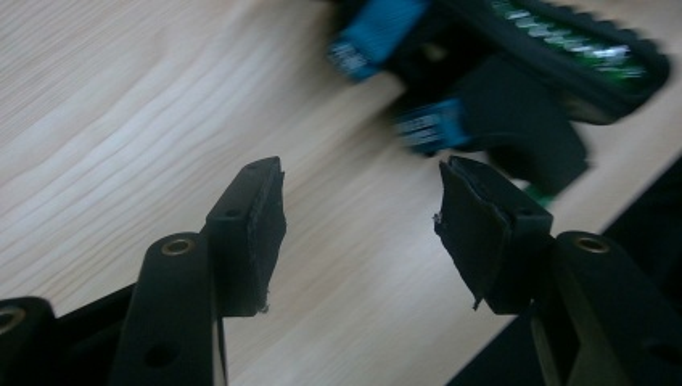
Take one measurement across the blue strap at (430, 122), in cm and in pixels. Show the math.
True size ≈ 2.1 cm
Opposite edges: (426, 105), (438, 150)
Size in the image = sqrt((438 - 426)^2 + (150 - 105)^2) = 47 px
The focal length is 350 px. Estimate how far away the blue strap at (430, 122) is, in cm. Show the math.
Depth = focal length * true size / size in the image = 350 * 2.1 / 47 = 15.6 cm
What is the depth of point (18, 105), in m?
0.189
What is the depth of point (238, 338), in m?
0.191
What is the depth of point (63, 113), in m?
0.190
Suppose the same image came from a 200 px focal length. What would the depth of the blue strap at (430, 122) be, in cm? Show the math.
Depth = focal length * true size / size in the image = 200 * 2.1 / 47 = 8.9 cm
